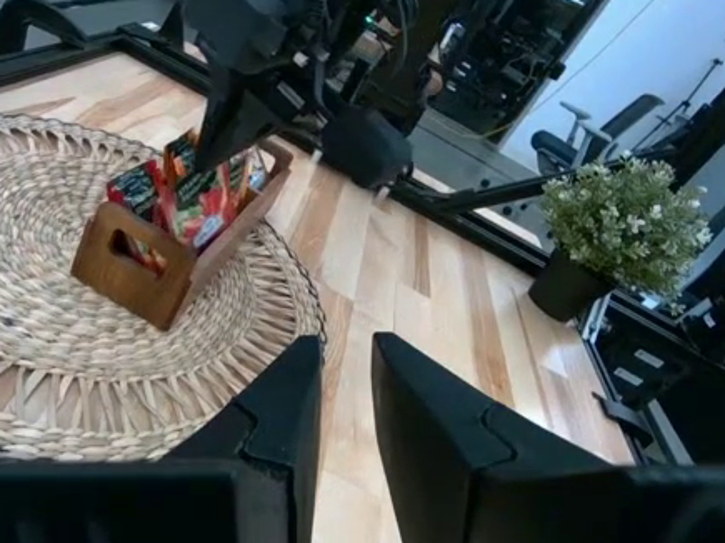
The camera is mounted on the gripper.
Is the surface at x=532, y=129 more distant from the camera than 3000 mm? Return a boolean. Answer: true
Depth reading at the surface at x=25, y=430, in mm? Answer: Close to 256 mm.
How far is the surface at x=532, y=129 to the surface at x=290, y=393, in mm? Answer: Roughly 4606 mm in a straight line.
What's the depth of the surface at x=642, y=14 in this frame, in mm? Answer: Approximately 3801 mm.
